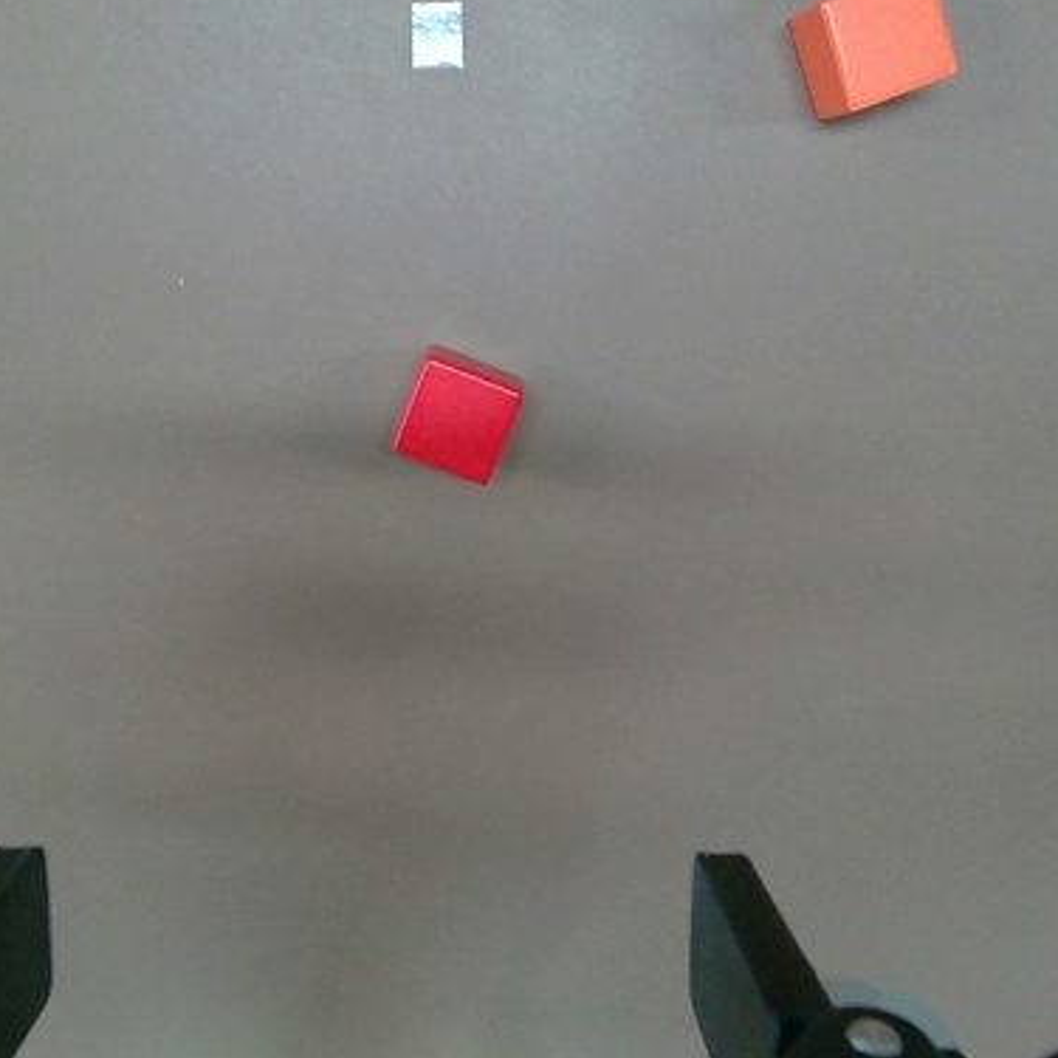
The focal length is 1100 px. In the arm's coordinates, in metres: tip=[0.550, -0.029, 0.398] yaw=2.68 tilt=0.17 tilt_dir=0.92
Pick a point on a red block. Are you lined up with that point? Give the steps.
Red block: pixel (464, 410)
Spot straight below the gripper: (445, 404)
Offset right in the picture ≈ 0.008 m
Offset up in the picture ≈ -0.004 m
Picture right, in the arm's axes = (cos(yaw), sin(yaw)) = (cos(2.68), sin(2.68)) = (-0.895, 0.445)
Picture up, in the arm's axes = (-sin(yaw), cos(yaw)) = (-0.445, -0.895)
Move = offset right × picture right + offset up × picture up = 0.008 × (-0.895, 0.445) + (-0.004) × (-0.445, -0.895) = (-0.005, 0.007) m
New position = tip + move = (0.550, -0.029) + (-0.005, 0.007) = (0.545, -0.022) m
Distance to move = √((-0.005)² + 0.007²) = 0.009 m
Lined up (within 0.02 m)? 0.009 < 0.02, so yes
